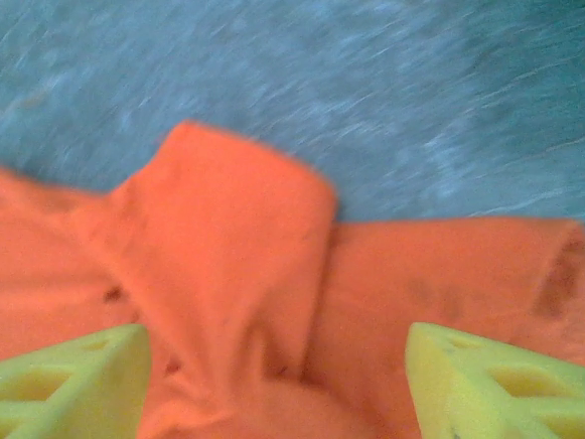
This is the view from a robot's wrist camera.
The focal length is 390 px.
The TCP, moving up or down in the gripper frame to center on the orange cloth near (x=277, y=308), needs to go 0.047 metres down.
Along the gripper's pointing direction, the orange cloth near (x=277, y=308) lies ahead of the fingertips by 0.063 metres.
